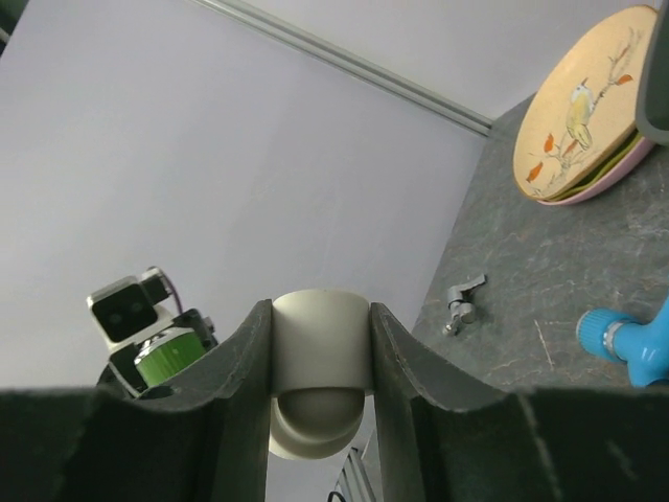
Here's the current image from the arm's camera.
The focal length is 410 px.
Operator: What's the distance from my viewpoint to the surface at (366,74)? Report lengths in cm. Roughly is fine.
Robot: 83 centimeters.
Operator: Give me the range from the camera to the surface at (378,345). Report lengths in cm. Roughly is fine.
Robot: Depth: 11 centimeters.
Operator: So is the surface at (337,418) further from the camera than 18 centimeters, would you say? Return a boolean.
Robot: False
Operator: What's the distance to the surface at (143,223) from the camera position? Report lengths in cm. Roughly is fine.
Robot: It's about 78 centimeters away.
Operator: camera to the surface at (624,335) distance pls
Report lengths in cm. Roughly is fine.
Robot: Approximately 28 centimeters.
